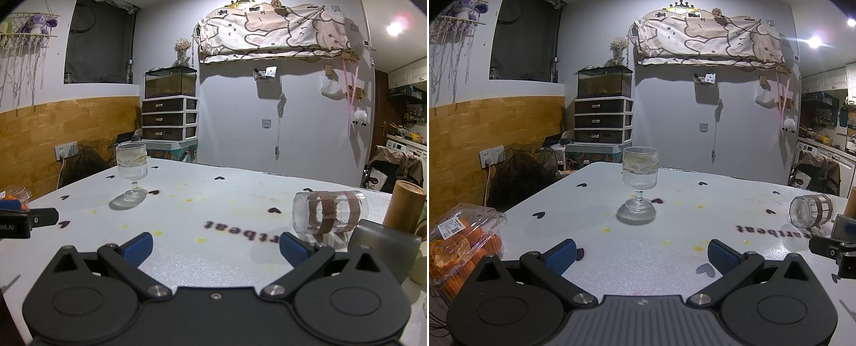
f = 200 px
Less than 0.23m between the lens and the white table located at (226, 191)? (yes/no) no
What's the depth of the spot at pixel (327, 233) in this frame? 0.281m, roughly.
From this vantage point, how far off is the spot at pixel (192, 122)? It's about 1.199m away.
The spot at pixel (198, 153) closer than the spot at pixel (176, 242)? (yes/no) no
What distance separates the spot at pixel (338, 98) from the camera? Around 0.870m.
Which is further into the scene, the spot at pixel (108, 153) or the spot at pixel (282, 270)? I'd go with the spot at pixel (108, 153).
